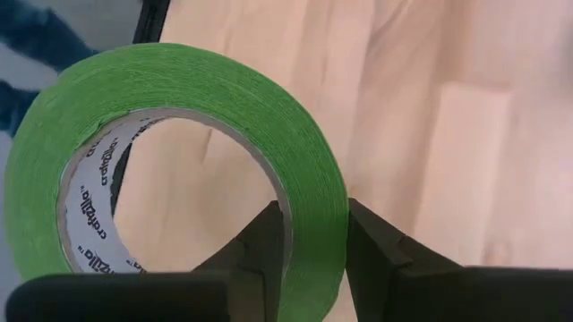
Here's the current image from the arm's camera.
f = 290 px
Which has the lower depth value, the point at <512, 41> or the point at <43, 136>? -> the point at <43, 136>
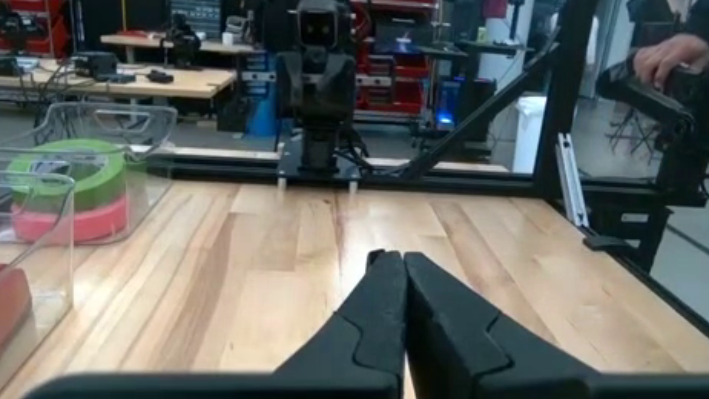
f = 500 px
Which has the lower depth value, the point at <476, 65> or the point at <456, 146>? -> the point at <456, 146>
